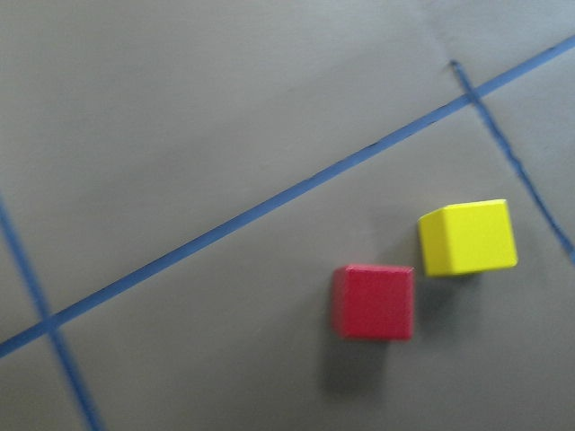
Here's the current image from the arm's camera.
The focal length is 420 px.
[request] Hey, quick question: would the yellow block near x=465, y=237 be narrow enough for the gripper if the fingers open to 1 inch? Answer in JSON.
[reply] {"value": false}
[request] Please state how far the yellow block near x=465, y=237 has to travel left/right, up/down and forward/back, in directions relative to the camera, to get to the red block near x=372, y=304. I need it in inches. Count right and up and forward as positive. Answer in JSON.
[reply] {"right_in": -2.7, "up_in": -1.8, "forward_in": -0.3}
